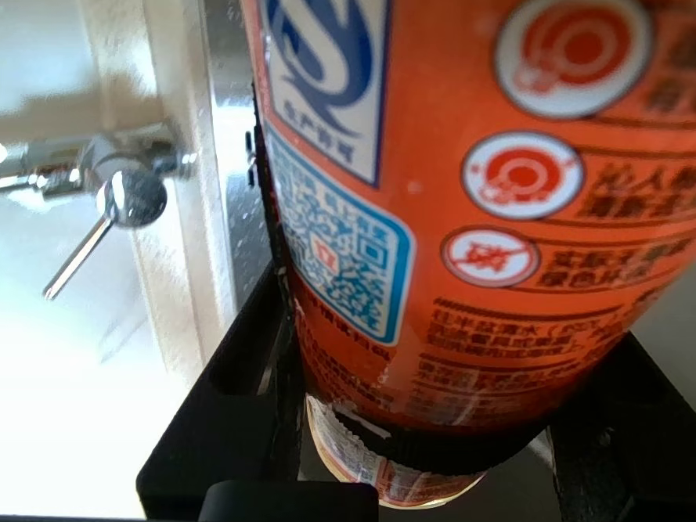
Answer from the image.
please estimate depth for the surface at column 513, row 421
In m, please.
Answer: ~0.085 meters
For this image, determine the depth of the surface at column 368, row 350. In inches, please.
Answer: ~3.0 inches
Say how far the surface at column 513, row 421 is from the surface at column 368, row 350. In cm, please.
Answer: ~3.0 centimeters
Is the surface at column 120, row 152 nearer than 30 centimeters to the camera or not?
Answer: no
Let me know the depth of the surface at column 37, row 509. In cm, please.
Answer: ~59.3 centimeters
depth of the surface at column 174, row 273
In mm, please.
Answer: ~555 millimeters
